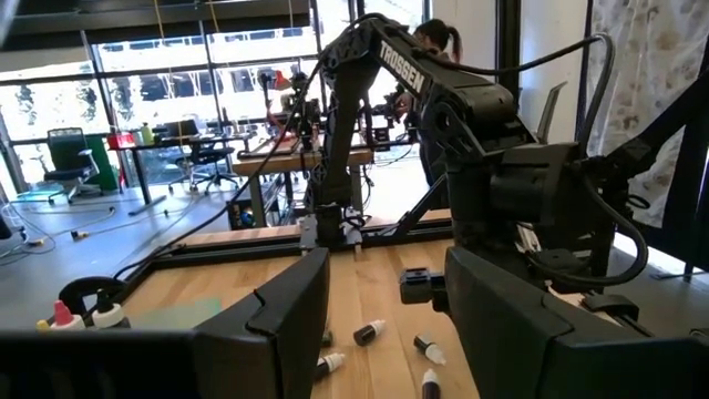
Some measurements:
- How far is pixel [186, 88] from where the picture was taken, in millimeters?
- I'd say 3915 millimeters.
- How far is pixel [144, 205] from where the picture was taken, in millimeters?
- I'd say 4131 millimeters.
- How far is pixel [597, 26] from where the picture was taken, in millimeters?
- I'd say 2605 millimeters.
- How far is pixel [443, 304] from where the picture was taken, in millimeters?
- I'd say 370 millimeters.
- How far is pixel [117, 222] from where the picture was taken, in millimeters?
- I'd say 3630 millimeters.
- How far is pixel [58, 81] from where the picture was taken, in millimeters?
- I'd say 3905 millimeters.
